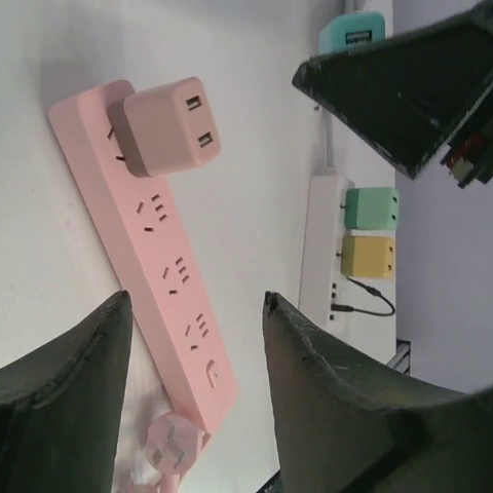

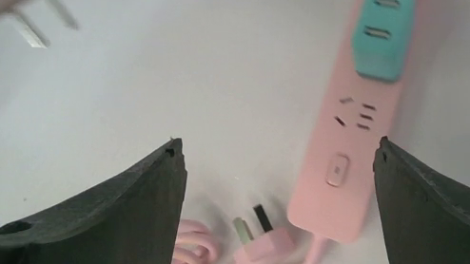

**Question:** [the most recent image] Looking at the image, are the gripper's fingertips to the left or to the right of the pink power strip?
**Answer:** left

